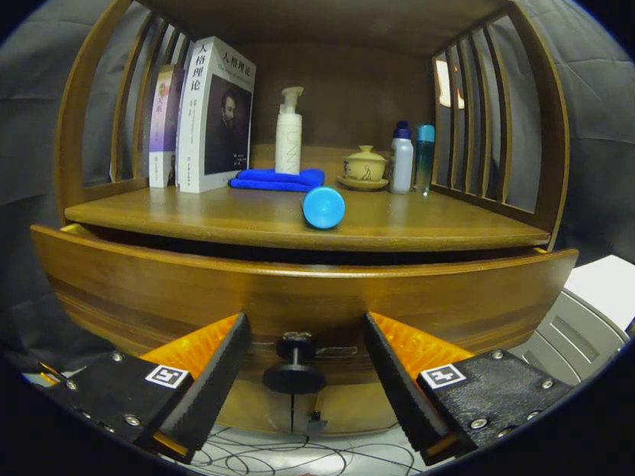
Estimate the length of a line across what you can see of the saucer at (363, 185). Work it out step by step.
Physical size ≈ 8.0 cm
Edges: (340, 182), (387, 185)
Size in pixels = √((387 - 340)² + (185 - 182)²) = 47 px
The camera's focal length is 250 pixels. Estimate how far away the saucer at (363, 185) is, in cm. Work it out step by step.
Depth = focal length × physical size / size in pixels = 250 × 8.0 / 47 = 42.6 cm
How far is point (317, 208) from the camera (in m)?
0.19
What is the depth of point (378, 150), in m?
0.51
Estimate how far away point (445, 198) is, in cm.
37.7
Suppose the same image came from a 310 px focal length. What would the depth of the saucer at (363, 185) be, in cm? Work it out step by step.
Depth = focal length × physical size / size in pixels = 310 × 8.0 / 47 = 52.8 cm
